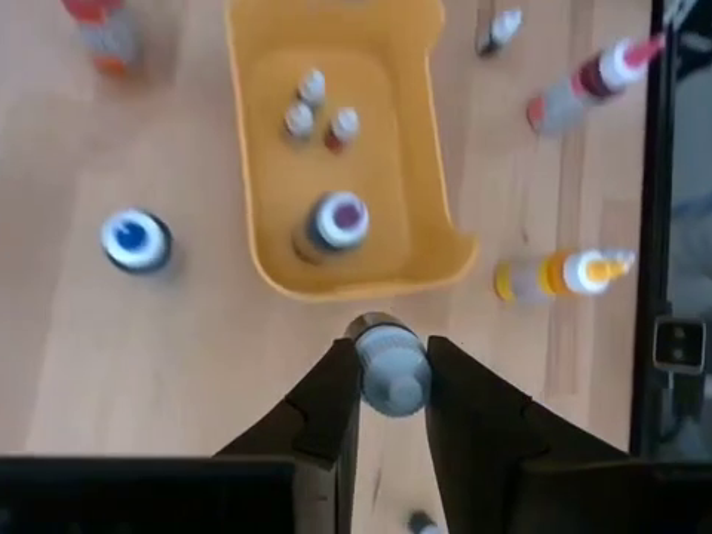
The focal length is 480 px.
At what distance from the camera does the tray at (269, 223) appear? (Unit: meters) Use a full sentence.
The z-distance from the camera to the tray at (269, 223) is 0.349 meters.
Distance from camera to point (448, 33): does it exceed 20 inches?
no
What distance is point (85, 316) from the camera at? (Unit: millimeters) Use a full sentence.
Point (85, 316) lies at roughly 312 millimeters from the camera.
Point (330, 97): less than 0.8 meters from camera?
yes
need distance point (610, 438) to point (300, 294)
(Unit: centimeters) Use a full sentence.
The distance from point (610, 438) to point (300, 294) is 32.2 centimeters.
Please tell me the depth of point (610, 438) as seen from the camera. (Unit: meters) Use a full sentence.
The camera sees point (610, 438) at a depth of 0.420 meters.
